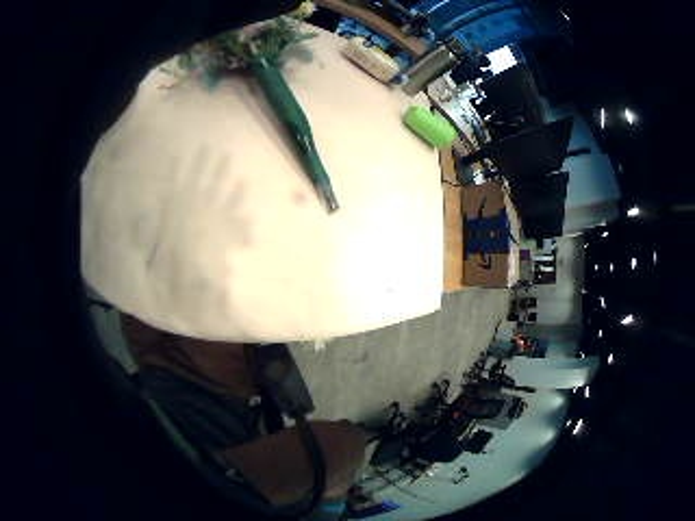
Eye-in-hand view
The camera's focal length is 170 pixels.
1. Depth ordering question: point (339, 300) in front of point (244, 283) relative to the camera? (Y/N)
N.
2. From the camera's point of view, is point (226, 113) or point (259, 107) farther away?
point (259, 107)
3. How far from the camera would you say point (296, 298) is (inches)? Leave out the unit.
7.3
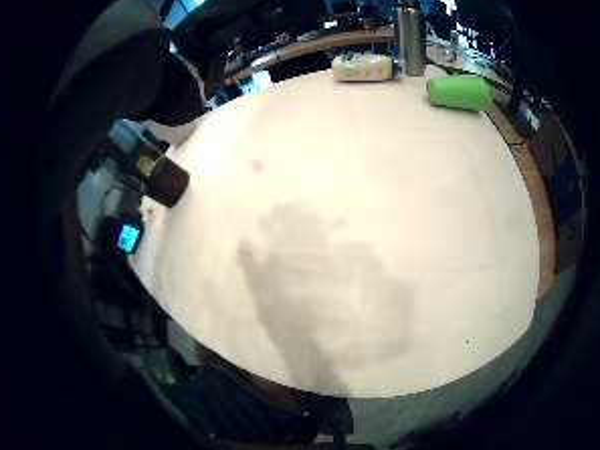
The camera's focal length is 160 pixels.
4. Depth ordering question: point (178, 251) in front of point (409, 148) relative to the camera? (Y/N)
N.
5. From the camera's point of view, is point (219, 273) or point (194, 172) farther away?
point (194, 172)
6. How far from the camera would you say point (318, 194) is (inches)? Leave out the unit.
7.8
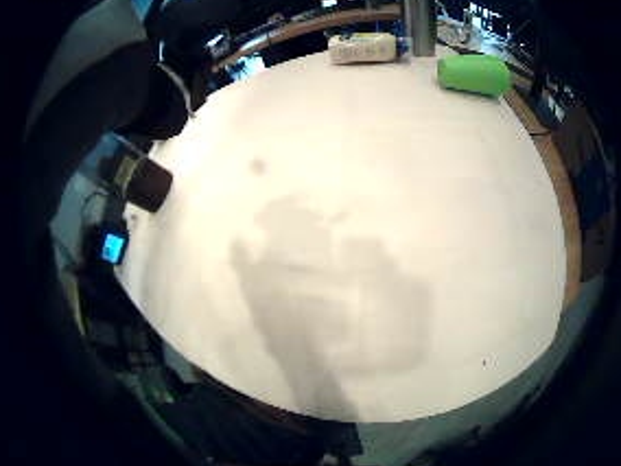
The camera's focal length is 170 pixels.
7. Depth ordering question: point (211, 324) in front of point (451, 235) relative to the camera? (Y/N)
N.
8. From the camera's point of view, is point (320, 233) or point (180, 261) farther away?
point (180, 261)
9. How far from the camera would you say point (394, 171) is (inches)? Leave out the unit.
6.4
